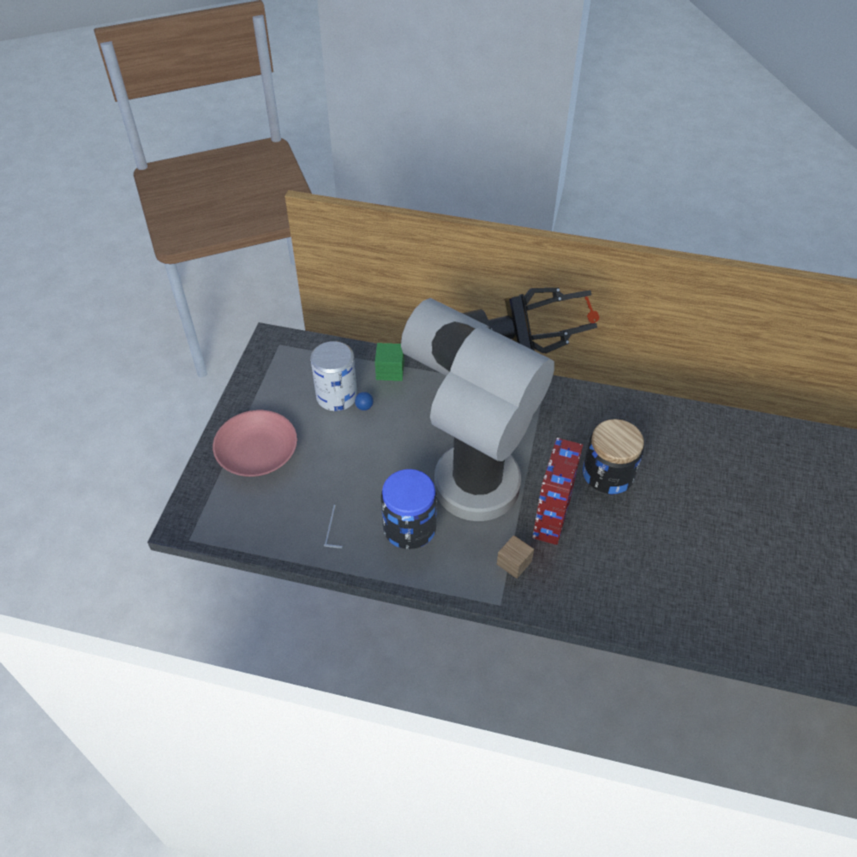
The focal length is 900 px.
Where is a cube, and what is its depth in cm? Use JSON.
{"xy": [389, 362], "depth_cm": 161.1}
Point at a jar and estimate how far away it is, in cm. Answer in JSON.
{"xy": [409, 509], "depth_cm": 134.4}
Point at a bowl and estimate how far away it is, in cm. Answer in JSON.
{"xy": [254, 443], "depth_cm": 155.3}
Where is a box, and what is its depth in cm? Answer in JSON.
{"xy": [556, 490], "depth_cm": 132.2}
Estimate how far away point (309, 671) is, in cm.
205.3
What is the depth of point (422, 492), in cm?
136.3
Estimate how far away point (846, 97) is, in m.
3.291
